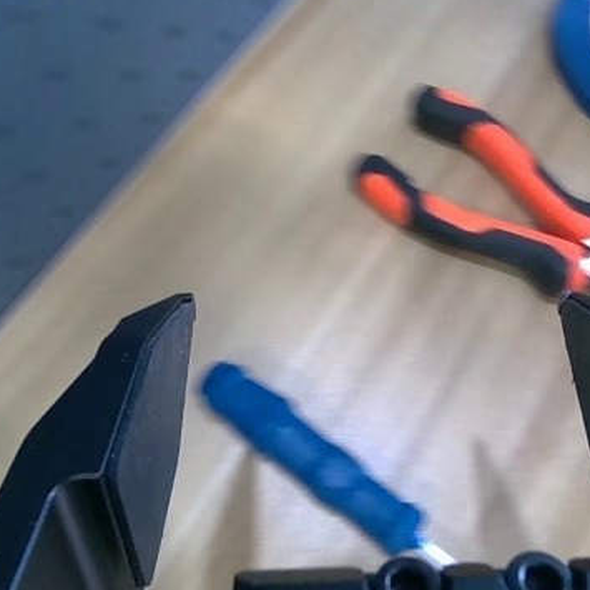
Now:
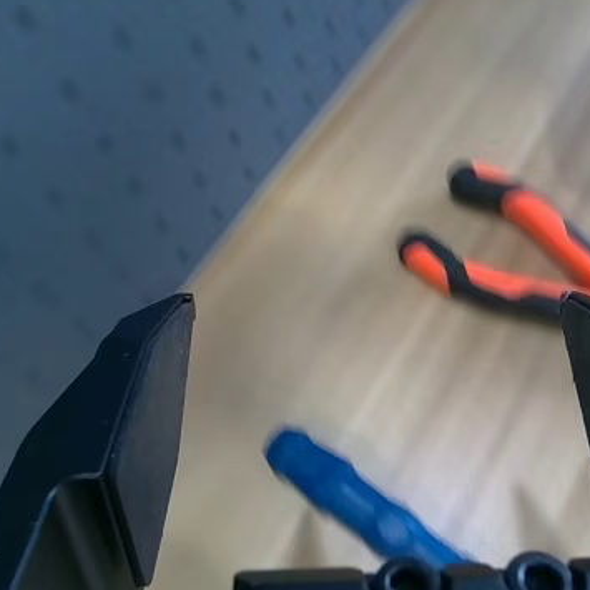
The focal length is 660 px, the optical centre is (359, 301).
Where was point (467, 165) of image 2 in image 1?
[430, 92]
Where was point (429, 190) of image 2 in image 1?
[387, 113]
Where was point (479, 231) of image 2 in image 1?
[440, 162]
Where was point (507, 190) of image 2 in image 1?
[472, 122]
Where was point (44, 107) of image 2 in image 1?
out of view
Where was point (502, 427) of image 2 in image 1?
[454, 371]
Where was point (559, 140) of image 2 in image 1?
[528, 70]
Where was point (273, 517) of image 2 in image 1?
[206, 455]
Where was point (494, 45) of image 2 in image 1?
out of view
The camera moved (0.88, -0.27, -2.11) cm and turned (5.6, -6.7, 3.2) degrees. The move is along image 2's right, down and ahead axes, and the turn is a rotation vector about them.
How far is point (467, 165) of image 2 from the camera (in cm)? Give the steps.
In image 1: (430, 92)
Lens distortion: small
With the camera's turn undone = (430, 92) rotated by (-5.6, 6.7, -3.2) degrees = (497, 152)
Parallax in x = 497 − 467 = 30 px
Pixels from centre = 497 − 359 = 138 px
Depth = (focal length × move right − pixels from centre × move ahead) ÷ parallax = (660 × 0.88 − 138 × (-2.11)) ÷ 30 = (580.8 − (-291.18)) ÷ 30 = 871.98 ÷ 30 = 29.1 cm
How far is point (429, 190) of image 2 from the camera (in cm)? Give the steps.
In image 1: (387, 113)
Lens distortion: small
With the camera's turn undone = (387, 113) rotated by (-5.6, 6.7, -3.2) degrees = (455, 176)
Parallax in x = 455 − 429 = 26 px
Pixels from centre = 455 − 359 = 96 px
Depth = (focal length × move right − pixels from centre × move ahead) ÷ parallax = (660 × 0.88 − 96 × (-2.11)) ÷ 26 = (580.8 − (-202.56)) ÷ 26 = 783.36 ÷ 26 = 30.1 cm
